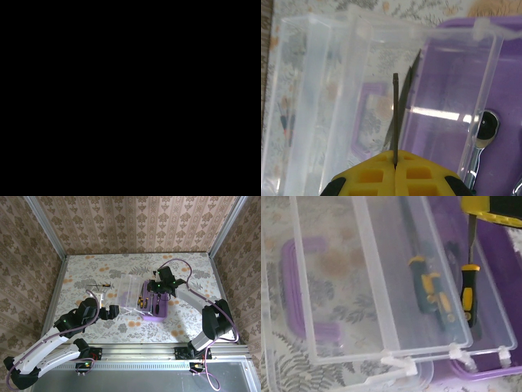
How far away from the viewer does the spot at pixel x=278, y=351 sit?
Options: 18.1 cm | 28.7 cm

28.7 cm

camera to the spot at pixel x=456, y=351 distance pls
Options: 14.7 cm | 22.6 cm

22.6 cm

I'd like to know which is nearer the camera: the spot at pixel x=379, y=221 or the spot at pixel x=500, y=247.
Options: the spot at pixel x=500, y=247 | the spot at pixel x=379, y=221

the spot at pixel x=379, y=221

